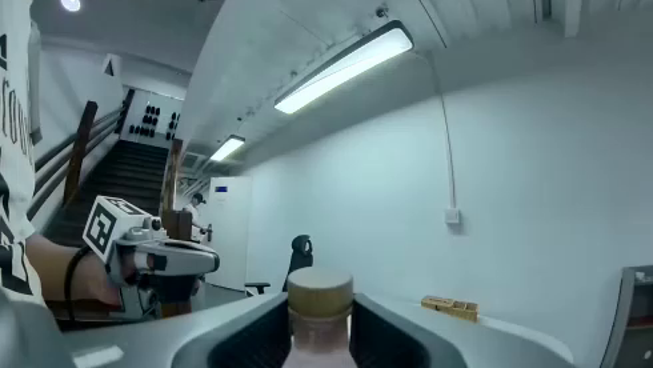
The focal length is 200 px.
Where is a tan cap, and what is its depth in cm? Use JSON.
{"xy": [317, 291], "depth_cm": 9.3}
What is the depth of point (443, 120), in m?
1.248
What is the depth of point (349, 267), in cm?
171.8
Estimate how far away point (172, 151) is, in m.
2.668
